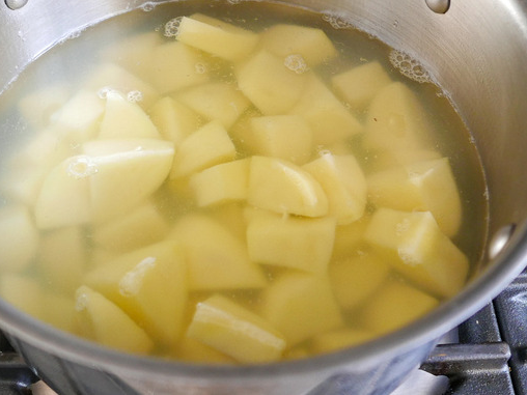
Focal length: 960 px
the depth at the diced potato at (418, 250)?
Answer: Around 37.2 centimeters.
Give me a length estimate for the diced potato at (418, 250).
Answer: Around 4.4 centimeters.
